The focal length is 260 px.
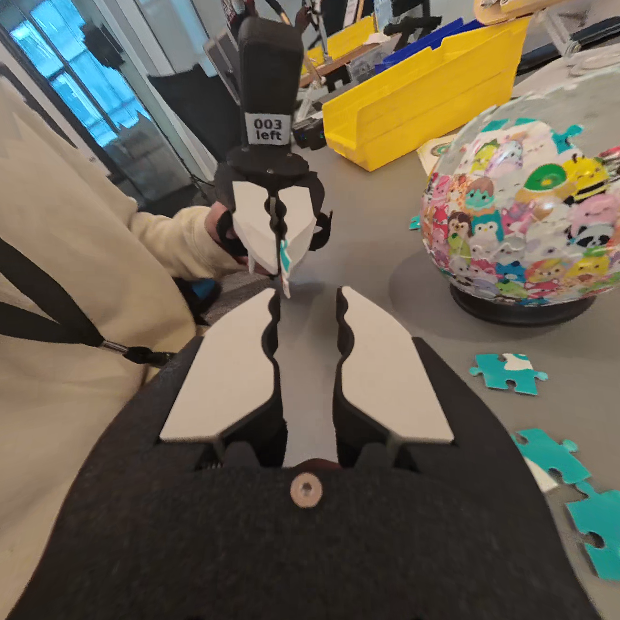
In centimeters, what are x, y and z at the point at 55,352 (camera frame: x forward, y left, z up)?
(20.1, 19.7, -3.3)

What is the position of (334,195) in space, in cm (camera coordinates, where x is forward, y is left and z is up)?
(47.5, -4.4, 20.9)

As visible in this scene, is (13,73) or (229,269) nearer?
(229,269)

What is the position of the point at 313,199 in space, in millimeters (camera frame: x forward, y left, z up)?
(214, -3, 91)

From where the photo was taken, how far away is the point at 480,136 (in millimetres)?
139

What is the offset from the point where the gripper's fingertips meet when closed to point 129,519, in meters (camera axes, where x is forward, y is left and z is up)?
(-0.098, 0.031, -0.046)

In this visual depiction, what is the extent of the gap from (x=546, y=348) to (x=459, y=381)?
0.481ft

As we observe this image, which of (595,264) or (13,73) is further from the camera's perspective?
(13,73)

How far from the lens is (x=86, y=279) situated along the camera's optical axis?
24.3 centimetres

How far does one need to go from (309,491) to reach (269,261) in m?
0.138

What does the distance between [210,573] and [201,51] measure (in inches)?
227.21

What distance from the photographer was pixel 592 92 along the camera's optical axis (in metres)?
0.122

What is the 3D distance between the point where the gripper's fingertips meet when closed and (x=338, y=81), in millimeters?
2012

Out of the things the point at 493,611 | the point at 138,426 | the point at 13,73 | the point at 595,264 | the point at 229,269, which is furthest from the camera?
the point at 13,73

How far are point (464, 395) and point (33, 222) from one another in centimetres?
32.7

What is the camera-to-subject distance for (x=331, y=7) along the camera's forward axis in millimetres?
2650

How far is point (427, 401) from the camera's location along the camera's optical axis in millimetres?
71

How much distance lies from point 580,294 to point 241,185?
230 mm

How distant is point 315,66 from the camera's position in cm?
194.9

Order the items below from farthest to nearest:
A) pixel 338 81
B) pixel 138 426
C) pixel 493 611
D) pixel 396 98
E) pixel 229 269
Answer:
pixel 338 81 > pixel 396 98 > pixel 229 269 > pixel 138 426 > pixel 493 611

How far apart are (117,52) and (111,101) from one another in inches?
50.25

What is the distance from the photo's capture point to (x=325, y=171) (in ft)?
1.919

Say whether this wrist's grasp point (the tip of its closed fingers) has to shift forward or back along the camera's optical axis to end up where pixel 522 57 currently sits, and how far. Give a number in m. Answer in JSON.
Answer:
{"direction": "forward", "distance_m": 0.394}

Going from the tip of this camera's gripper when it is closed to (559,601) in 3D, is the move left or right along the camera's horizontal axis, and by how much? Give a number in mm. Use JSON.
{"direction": "right", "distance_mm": 39}

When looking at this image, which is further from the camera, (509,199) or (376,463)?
(509,199)

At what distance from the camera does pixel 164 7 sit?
3.637 m

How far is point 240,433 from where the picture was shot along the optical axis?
0.215 feet
